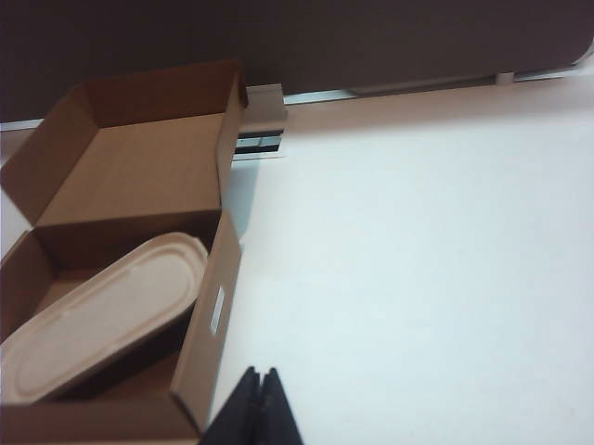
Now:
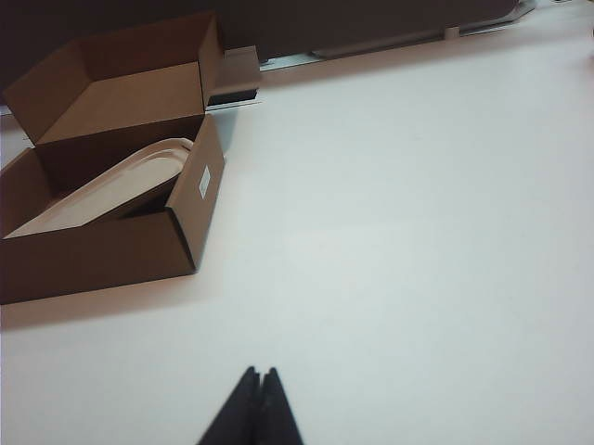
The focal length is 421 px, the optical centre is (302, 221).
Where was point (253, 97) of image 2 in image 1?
[276, 148]
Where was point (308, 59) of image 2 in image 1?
[341, 95]
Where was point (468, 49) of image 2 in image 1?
[524, 105]
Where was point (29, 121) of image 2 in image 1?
[26, 201]
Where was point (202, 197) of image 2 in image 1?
[214, 334]
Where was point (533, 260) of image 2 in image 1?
out of view
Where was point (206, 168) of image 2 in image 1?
[220, 289]
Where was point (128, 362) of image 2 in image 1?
out of view
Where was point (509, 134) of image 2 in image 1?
[573, 264]
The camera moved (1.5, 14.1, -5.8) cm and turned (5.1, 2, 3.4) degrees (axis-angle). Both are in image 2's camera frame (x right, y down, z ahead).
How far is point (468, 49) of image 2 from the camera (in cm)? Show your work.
In image 1: (524, 105)
Lens distortion: small
Without the rotation = (524, 105) rotated by (-5.1, -2, -3.4) degrees = (495, 134)
Disparity in y = 134 - 49 = 85 px
Pixels from centre = 134 - 221 = -87 px
Depth = (focal length * move down - pixels from centre * move ahead) / disparity = (421 * 14.1 - (-87) * (-5.8)) / 85 = (5936.1 - 504.6) / 85 = 5431.5 / 85 = 63.9 cm
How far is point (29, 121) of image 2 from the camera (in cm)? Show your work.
In image 1: (26, 201)
Lens distortion: small
Without the rotation = (26, 201) rotated by (-5.1, -2, -3.4) degrees = (4, 256)
Disparity in y = 256 - 121 = 135 px
Pixels from centre = 256 - 221 = 35 px
Depth = (focal length * move down - pixels from centre * move ahead) / disparity = (421 * 14.1 - 35 * (-5.8)) / 135 = (5936.1 - (-203)) / 135 = 6139.1 / 135 = 45.5 cm
